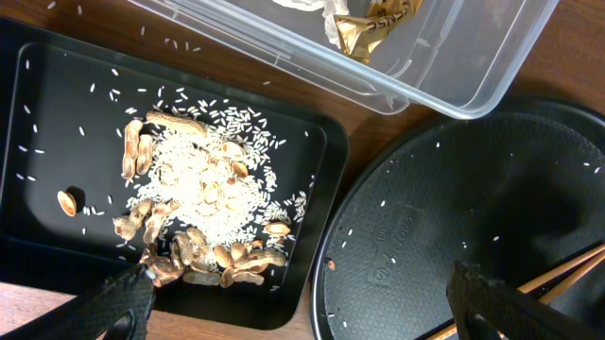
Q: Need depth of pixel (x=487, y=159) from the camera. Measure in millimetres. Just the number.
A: 287
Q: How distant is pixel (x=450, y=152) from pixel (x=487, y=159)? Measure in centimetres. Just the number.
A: 3.8
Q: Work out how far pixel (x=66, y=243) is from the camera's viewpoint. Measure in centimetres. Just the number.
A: 26.2
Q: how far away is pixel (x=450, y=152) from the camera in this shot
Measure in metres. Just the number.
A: 0.282
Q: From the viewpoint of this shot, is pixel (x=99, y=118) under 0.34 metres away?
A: Yep.
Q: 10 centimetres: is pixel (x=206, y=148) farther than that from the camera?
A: Yep.
